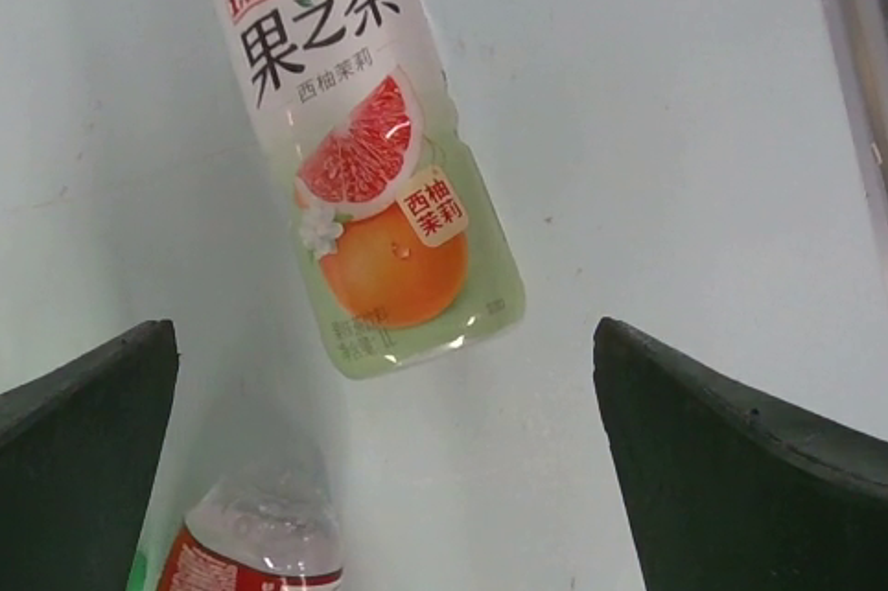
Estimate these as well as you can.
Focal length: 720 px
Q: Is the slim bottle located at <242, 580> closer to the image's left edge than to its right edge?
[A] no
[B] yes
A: B
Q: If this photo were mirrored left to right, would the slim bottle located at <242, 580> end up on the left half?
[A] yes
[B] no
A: B
